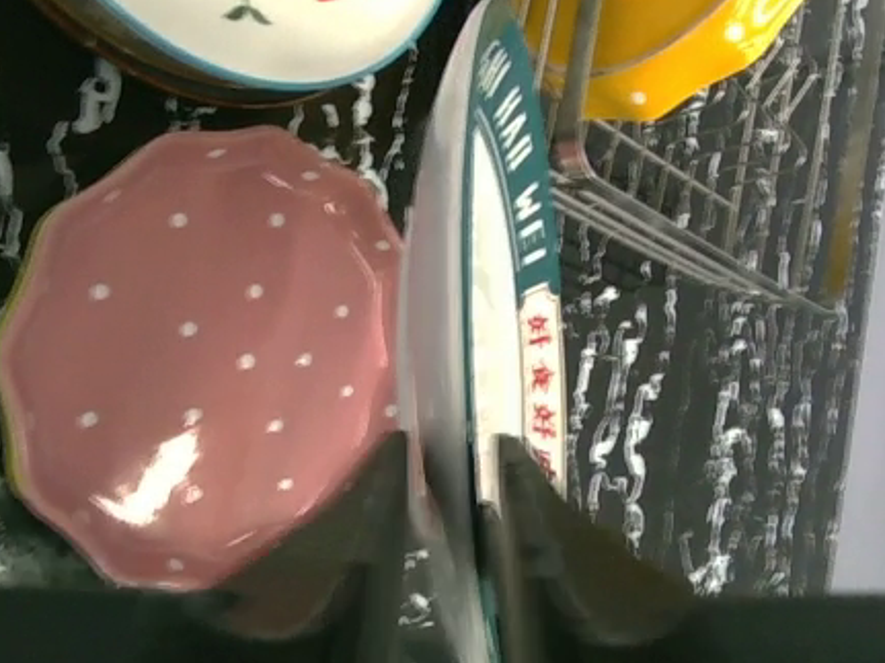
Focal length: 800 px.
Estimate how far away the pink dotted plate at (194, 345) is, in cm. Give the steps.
True size ≈ 19.2 cm
Opposite edges: (12, 479), (390, 224)
Apparent size = √((390 - 12)² + (479 - 224)²) = 456 px
Depth = focal length × true size / apparent size = 800 × 19.2 / 456 = 33.7 cm
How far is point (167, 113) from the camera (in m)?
0.35
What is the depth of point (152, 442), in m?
0.32
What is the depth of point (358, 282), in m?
0.39
